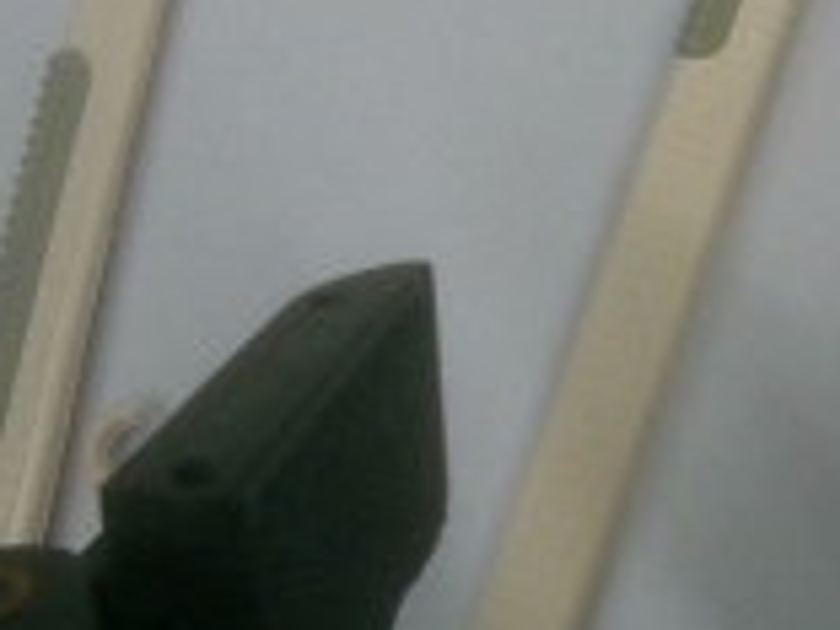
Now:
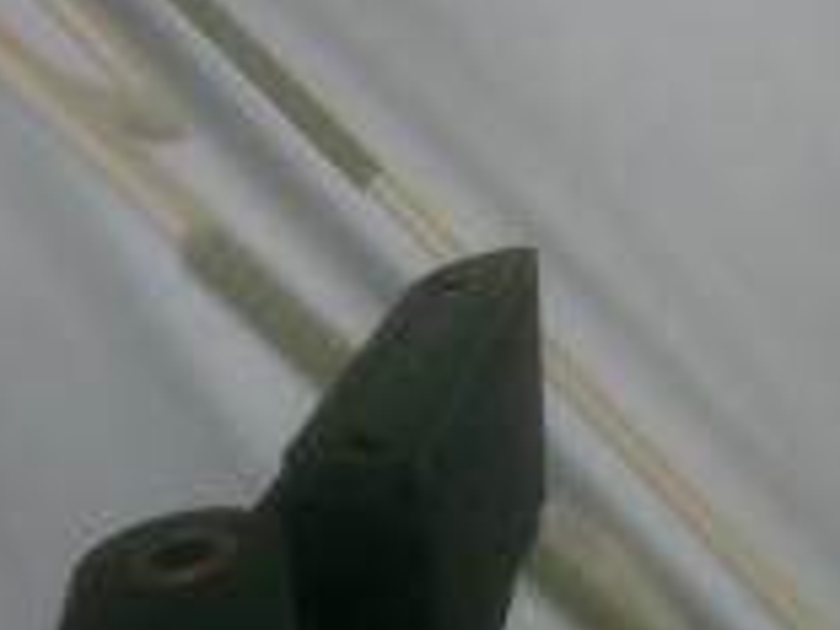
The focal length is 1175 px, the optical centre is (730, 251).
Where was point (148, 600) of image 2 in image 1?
on the gripper
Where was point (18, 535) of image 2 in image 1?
hidden
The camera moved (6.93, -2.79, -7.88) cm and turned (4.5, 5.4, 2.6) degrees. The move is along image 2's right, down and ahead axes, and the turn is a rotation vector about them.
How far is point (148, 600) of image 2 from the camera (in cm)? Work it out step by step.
Same point in image 1: it moves with the camera, so can't triangulate
Depth by eye ~ 6.2 cm
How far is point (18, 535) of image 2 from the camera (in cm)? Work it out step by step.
Same point in image 1: hidden, so can't triangulate
Depth by eye ~ 21.4 cm
